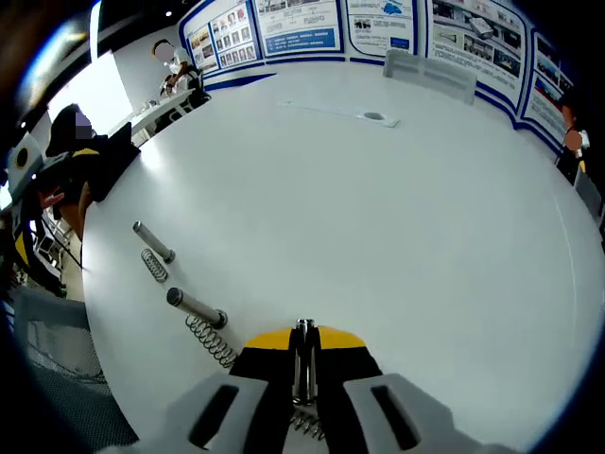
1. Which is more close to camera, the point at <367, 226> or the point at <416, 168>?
point at <367, 226>
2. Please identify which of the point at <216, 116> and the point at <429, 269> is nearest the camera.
point at <429, 269>
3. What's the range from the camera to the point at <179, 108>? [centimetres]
141.7
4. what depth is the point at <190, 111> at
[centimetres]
169.6
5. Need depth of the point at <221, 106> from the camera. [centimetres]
50.8
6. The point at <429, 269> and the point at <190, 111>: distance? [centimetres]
256.7
